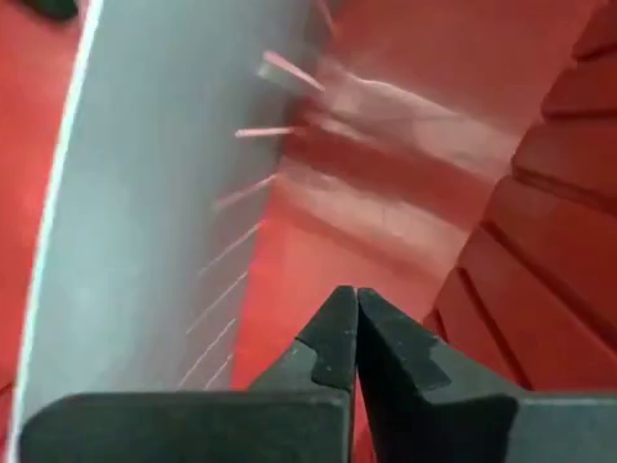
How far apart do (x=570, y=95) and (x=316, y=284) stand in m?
0.176

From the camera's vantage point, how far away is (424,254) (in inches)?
10.34

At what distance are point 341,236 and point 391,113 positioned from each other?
0.079 m

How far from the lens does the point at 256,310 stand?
11.19 inches

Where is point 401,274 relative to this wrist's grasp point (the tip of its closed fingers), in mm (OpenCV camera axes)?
(48, 9, 159)

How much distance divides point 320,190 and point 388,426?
194mm

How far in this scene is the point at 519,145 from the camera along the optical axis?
23.9cm

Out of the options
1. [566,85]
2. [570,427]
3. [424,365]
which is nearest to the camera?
[570,427]

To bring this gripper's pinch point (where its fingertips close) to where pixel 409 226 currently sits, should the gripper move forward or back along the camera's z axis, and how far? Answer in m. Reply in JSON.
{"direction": "forward", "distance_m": 0.150}

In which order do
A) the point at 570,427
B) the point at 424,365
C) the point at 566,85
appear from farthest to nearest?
the point at 566,85 → the point at 424,365 → the point at 570,427

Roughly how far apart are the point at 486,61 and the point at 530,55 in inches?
0.92

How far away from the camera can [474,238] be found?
0.250 meters

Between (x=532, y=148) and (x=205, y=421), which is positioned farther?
(x=532, y=148)

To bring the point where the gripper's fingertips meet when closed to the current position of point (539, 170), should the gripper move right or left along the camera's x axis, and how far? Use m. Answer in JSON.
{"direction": "right", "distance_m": 0.103}

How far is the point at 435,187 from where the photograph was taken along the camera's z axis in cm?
25.2

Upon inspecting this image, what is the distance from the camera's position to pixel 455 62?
23.3 centimetres

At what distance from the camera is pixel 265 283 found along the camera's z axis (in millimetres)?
279

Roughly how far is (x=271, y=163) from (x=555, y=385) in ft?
0.583

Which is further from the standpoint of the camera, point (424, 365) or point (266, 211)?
point (266, 211)

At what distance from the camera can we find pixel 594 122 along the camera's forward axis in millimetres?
177

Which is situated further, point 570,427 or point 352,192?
point 352,192

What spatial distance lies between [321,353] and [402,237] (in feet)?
0.657

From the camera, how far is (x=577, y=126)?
0.626 ft

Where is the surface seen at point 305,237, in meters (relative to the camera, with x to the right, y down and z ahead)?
(-0.002, 0.004, 0.268)

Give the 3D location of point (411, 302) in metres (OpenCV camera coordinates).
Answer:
(0.067, 0.046, 0.272)

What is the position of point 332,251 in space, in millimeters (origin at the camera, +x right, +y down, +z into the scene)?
(15, 13, 268)

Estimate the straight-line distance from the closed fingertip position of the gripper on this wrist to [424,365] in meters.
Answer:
0.044
